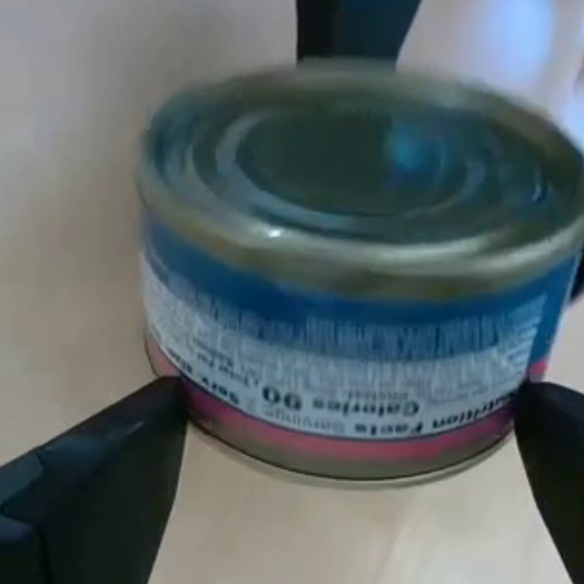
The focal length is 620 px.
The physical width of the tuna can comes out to 6.4 cm.
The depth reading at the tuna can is 9.2 cm.
